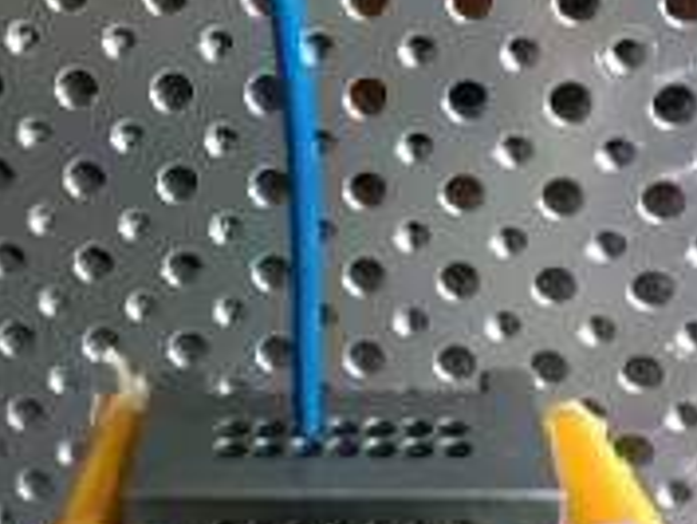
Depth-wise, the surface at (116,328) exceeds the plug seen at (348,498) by 162 mm.
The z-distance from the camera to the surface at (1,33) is 241 mm.
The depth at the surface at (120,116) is 246 mm.
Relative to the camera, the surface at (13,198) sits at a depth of 256 mm.
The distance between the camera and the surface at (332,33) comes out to 235 mm.
